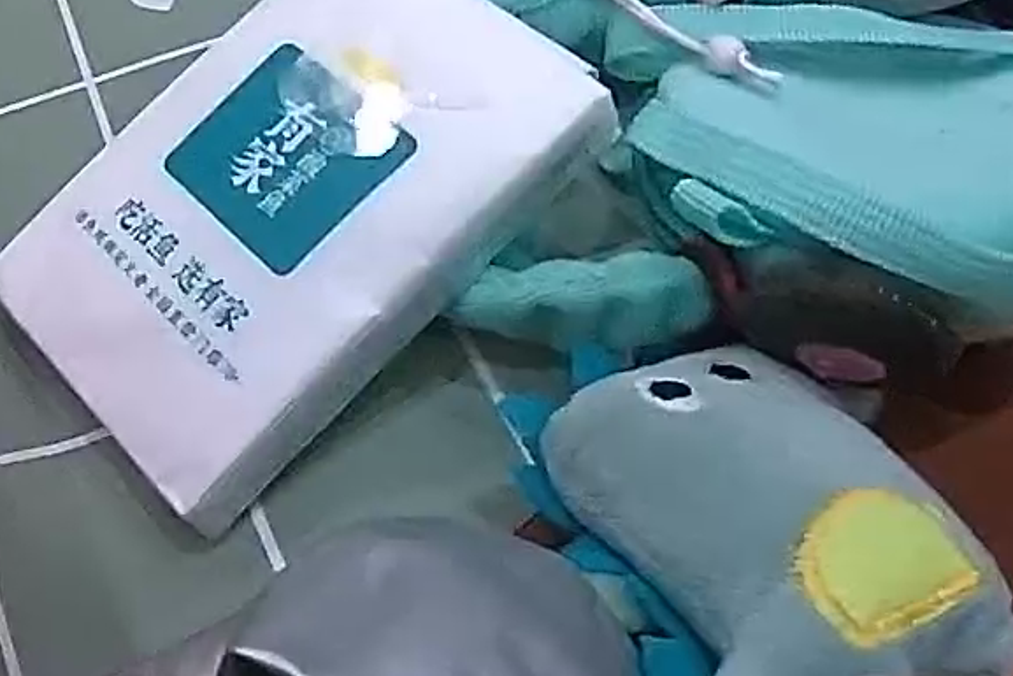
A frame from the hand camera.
1. Would a robot that believes the blue plush toy is further left than the white tissue pack in this view be mistaken?
yes
2. The arm nudges the white tissue pack directly toward the blue plush toy. In which image direction does the white tissue pack move, right or left?
right
3. If I pad the canvas so the teal pouch ends up centred, which side needs no padding, right or left?
left
